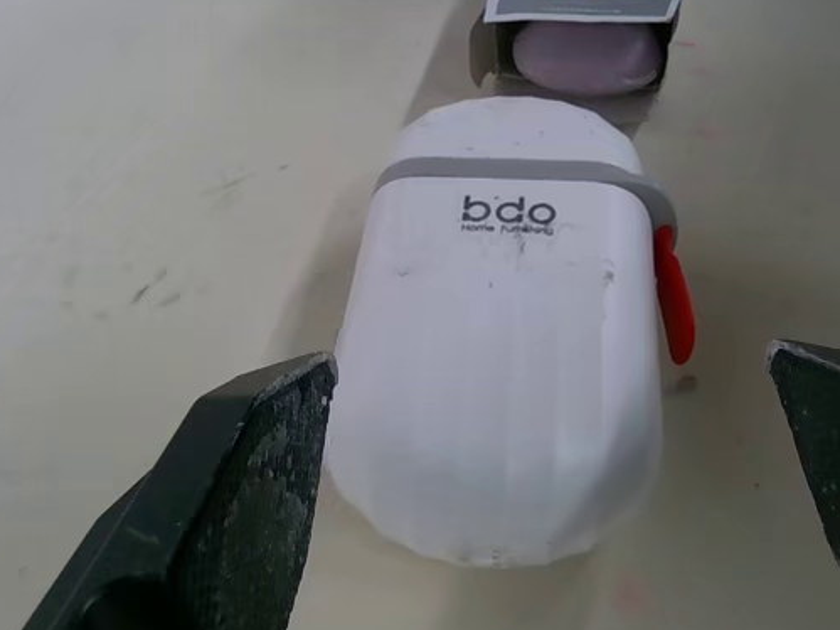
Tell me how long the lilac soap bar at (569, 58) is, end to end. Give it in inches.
approximately 1.9 inches
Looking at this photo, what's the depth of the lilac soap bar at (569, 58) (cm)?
approximately 21.1 centimeters
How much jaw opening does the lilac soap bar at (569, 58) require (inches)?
approximately 0.9 inches
